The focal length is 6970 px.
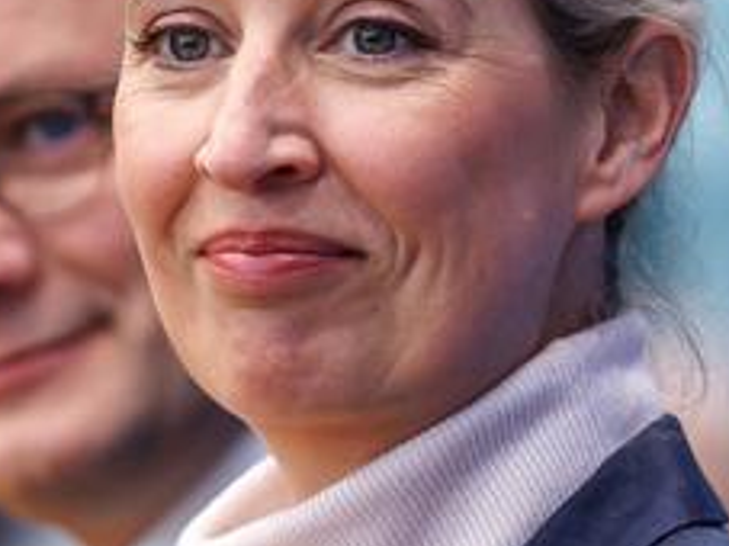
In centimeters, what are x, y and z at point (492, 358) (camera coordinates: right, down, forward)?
(6, 4, 320)

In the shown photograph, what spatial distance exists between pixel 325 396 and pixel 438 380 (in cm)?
5

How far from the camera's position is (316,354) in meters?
3.15

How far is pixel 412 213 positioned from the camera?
3124 mm

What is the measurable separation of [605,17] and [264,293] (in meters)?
0.21

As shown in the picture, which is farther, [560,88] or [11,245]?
[11,245]

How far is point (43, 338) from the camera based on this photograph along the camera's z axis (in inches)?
162

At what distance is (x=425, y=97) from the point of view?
3122 millimetres

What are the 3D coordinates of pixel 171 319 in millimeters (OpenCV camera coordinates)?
(-91, 22, 3277)

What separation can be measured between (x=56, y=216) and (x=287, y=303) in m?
0.95

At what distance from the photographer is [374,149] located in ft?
10.2

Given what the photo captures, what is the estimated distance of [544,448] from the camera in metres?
3.21

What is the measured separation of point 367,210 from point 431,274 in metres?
0.04

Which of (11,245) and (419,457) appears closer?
(419,457)

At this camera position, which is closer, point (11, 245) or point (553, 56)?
point (553, 56)

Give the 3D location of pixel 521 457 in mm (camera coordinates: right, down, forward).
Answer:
(72, 85, 3202)

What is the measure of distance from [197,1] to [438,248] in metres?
0.18

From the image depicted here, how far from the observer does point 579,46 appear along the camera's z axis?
10.6ft

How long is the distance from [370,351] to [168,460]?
1.02 meters

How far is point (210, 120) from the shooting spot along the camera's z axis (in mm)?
3186

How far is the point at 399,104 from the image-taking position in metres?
3.12
